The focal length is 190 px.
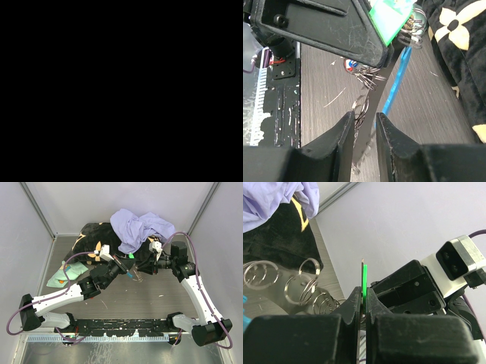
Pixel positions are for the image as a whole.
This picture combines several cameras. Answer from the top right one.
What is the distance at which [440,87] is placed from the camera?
0.492 metres

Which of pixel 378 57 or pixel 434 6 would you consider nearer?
pixel 378 57

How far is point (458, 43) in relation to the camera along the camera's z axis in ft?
1.273

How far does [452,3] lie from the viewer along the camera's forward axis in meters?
0.428

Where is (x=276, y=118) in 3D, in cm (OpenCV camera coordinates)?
(-23.2, 7.4, 49.8)

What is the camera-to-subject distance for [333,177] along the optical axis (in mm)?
63

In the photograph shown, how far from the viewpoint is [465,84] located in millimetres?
363

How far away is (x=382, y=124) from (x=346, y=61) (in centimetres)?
46.9

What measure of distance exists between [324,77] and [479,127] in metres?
0.404

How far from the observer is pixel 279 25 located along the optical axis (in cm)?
12.2

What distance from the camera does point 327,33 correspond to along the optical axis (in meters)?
0.115

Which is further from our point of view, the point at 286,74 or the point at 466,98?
the point at 286,74

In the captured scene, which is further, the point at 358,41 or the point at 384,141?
the point at 358,41

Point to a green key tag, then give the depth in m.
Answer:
[391, 11], 0.107 m

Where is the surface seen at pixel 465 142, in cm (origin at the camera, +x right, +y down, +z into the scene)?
(22.8, 11.8, 41.8)

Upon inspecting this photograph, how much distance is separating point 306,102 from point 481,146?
0.514 meters

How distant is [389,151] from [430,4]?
506mm

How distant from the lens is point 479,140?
359 millimetres
